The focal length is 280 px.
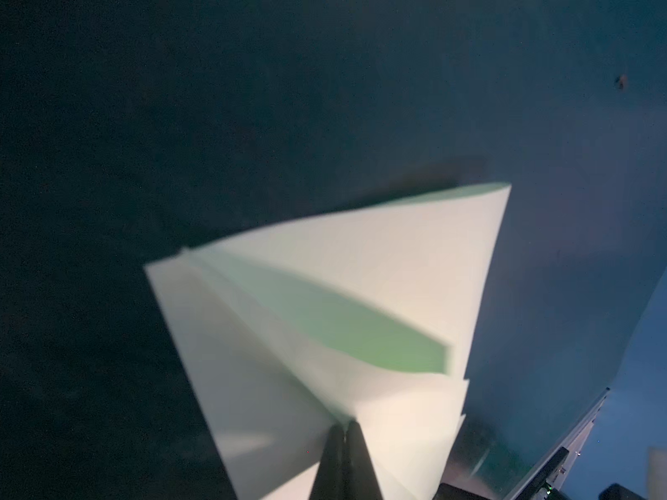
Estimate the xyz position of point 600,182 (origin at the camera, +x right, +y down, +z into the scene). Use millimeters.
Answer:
(140, -33, 142)

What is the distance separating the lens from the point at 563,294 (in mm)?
172

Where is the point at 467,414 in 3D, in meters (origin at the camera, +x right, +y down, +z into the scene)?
(0.076, 0.088, 0.153)

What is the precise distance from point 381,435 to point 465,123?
0.349 feet

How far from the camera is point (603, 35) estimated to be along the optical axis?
0.102m

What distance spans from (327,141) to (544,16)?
7.9 centimetres

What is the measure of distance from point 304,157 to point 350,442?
73 millimetres

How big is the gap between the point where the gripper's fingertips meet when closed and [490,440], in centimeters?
17.2

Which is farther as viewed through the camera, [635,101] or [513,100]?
[635,101]

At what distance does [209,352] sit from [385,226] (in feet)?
0.166

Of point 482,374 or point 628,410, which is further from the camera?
point 628,410

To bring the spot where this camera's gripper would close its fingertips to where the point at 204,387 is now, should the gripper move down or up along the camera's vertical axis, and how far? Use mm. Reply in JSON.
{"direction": "up", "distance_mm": 26}

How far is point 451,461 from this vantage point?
0.539 ft

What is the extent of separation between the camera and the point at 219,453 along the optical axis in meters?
0.070

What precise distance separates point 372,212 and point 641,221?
0.283m

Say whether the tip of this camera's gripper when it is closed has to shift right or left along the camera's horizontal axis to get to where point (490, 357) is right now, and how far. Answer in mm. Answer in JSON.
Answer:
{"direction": "right", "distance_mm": 81}

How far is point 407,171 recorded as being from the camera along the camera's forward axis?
74mm

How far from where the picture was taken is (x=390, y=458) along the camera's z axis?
0.116 m

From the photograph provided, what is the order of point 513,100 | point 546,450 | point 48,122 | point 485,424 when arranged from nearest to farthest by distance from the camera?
point 48,122
point 513,100
point 485,424
point 546,450

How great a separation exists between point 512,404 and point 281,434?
0.196 metres

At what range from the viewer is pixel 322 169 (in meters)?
0.062

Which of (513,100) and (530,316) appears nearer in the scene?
(513,100)

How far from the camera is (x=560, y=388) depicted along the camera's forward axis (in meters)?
0.268

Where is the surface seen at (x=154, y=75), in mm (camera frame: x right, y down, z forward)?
(-27, -24, 44)

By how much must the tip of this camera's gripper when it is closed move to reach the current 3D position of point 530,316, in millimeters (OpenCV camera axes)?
(109, -19, 62)

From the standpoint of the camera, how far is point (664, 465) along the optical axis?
8.4 cm

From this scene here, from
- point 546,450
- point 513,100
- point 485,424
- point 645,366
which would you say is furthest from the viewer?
point 645,366
